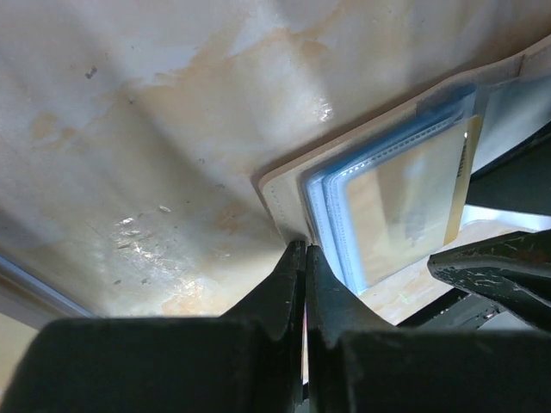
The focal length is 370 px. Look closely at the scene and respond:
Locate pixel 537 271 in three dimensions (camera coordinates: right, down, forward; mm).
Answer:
(72, 18, 97)

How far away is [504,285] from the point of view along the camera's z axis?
124mm

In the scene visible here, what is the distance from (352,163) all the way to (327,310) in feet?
0.185

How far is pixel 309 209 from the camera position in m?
0.132

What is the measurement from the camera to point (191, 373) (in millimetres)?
31

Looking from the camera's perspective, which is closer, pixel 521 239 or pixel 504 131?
pixel 521 239

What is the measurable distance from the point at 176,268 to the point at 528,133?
0.152 meters

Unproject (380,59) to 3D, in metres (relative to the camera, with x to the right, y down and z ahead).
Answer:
(0.031, -0.043, 0.107)

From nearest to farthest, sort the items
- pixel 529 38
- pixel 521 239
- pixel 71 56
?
1. pixel 71 56
2. pixel 521 239
3. pixel 529 38

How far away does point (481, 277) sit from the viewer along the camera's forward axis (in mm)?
130

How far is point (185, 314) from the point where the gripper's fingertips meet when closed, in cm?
5.5

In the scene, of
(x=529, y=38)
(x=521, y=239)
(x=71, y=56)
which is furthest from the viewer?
(x=529, y=38)

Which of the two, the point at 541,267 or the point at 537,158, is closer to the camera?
the point at 541,267

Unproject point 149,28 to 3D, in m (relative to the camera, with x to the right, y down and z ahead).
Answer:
(-0.026, -0.037, 0.079)

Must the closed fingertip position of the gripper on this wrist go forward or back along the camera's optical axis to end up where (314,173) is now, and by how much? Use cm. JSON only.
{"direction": "back", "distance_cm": 2.6}

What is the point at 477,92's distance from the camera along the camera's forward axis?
125 millimetres

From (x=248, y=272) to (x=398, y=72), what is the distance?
0.094 metres

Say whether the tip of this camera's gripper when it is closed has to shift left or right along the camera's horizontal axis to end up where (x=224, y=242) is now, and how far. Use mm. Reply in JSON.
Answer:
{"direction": "left", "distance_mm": 30}

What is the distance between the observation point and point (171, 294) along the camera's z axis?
0.468 feet

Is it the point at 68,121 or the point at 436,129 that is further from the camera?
the point at 436,129

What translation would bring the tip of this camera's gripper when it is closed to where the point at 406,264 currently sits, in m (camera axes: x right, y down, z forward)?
(0.054, 0.010, 0.032)

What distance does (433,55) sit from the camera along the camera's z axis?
0.114 meters

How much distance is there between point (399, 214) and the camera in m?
0.150

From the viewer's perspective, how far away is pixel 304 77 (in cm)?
10.2

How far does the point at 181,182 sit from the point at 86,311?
0.193 ft

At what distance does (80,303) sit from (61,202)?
43 mm

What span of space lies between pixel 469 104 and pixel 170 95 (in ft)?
0.328
